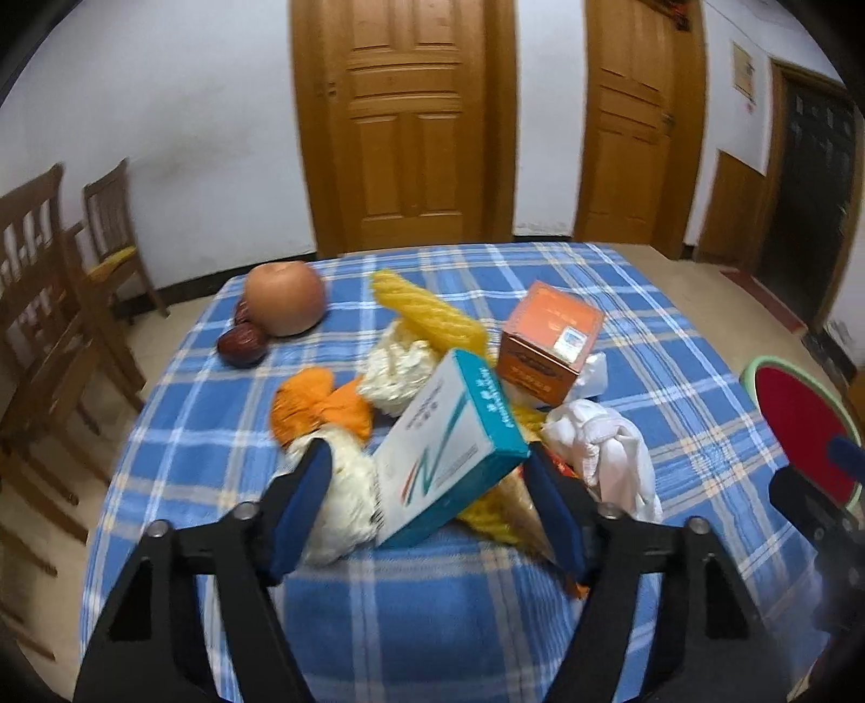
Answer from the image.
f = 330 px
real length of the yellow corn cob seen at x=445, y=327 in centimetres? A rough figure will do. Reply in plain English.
Around 8 cm, longest side.
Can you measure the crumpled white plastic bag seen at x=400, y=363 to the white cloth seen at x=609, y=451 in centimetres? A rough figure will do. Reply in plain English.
They're about 12 cm apart.
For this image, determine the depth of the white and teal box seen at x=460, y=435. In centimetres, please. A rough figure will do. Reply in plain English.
11 cm, roughly.
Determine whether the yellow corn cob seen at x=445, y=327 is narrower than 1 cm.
no
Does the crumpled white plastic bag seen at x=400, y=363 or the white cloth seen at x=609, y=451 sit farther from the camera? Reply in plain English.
Looks like the crumpled white plastic bag.
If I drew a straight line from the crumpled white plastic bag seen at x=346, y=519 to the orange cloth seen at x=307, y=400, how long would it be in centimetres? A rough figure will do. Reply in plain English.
That's roughly 9 cm.
